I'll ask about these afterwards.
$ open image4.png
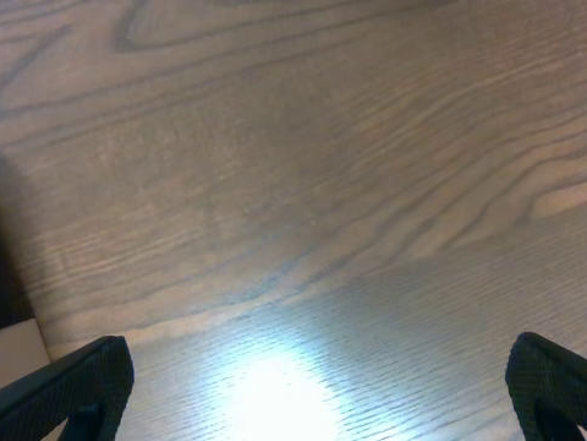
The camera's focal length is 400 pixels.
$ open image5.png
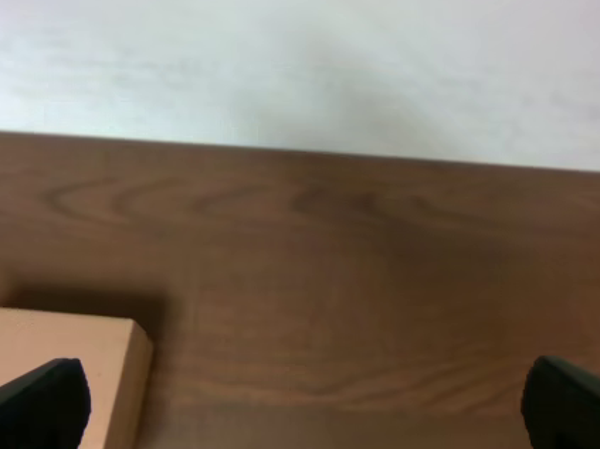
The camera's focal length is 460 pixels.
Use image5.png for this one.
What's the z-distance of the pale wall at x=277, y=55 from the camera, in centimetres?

53.1 centimetres

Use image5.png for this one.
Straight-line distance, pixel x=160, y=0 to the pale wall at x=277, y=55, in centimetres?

13.6 centimetres

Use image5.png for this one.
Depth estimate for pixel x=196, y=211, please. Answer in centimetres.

62.0 centimetres

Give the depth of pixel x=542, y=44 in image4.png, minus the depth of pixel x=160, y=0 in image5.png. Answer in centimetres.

-16.3 centimetres

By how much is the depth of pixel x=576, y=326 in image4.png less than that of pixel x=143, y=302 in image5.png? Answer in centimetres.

23.5 centimetres

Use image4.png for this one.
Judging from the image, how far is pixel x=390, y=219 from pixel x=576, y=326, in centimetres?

18.1 centimetres

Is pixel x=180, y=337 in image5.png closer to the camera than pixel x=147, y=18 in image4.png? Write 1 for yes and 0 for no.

0

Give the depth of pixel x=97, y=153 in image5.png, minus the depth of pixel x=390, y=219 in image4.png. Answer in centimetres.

32.5 centimetres

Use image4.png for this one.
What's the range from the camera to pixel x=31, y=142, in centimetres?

35.8 centimetres

